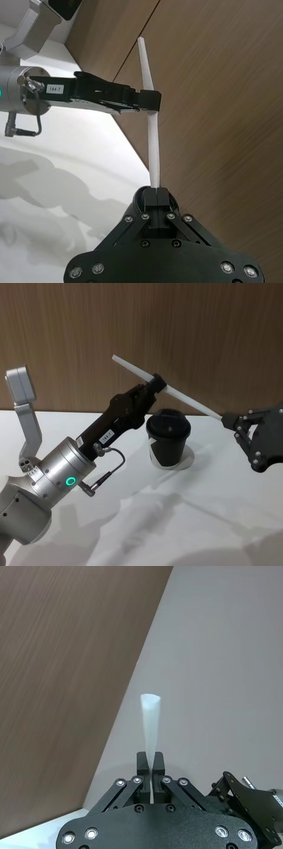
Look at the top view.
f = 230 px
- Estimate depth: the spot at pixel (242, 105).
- About 46.5 centimetres
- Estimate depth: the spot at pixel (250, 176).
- About 45.5 centimetres
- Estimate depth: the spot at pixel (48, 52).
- About 82.3 centimetres
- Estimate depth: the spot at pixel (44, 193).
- About 41.6 centimetres
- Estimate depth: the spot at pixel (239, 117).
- About 46.9 centimetres
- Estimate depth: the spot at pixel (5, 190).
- About 38.4 centimetres
